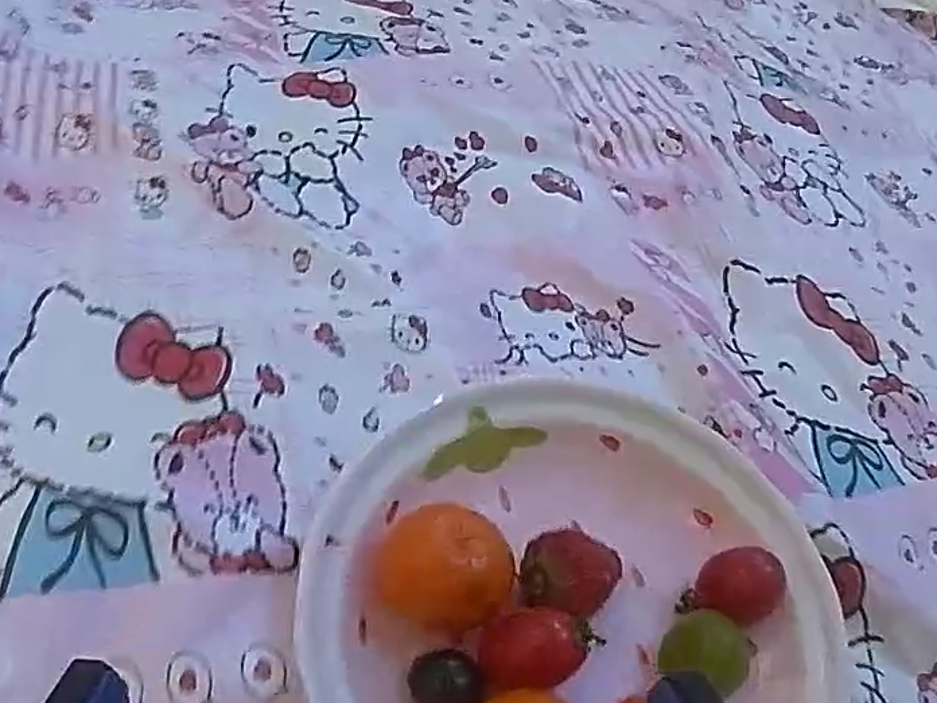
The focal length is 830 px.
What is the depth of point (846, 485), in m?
0.323
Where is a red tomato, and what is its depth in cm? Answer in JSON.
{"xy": [531, 651], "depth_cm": 24.9}
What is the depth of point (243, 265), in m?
0.339
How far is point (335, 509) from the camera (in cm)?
26.8
